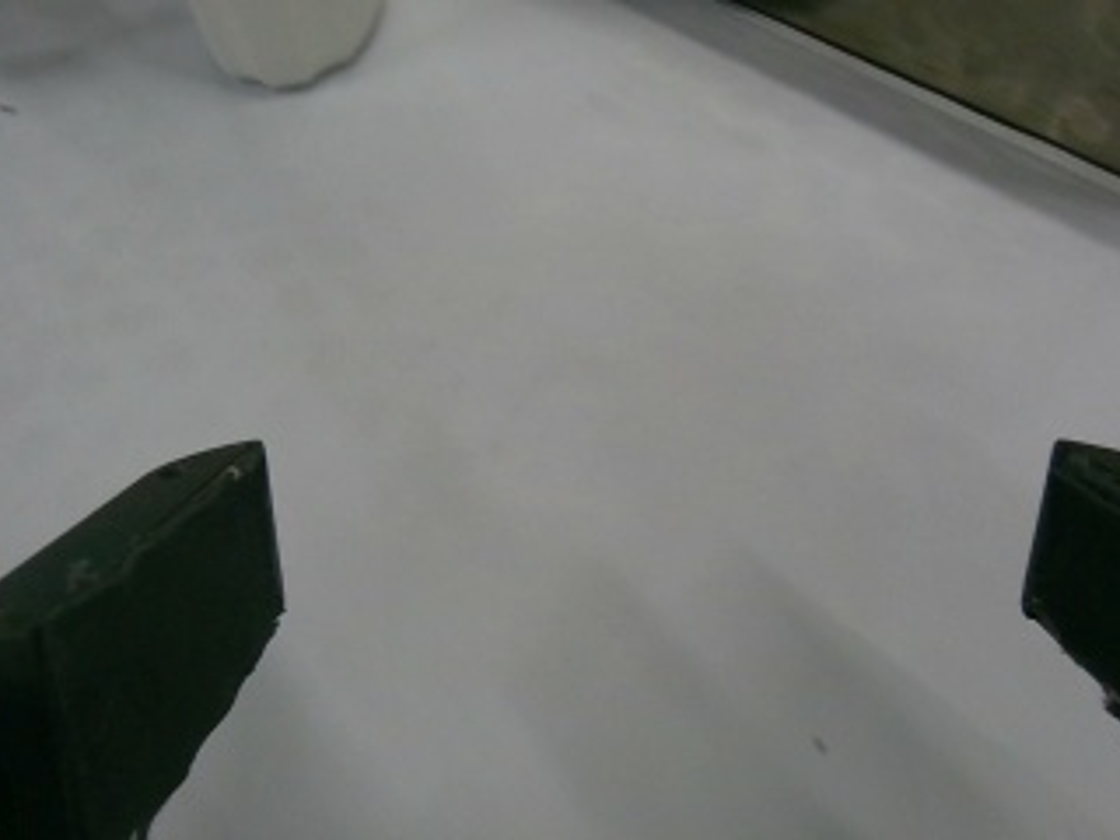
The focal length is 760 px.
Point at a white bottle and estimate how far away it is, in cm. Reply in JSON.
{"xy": [278, 43], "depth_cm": 22.2}
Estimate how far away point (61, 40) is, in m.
0.249
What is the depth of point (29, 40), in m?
0.250
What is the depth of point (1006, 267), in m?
0.171
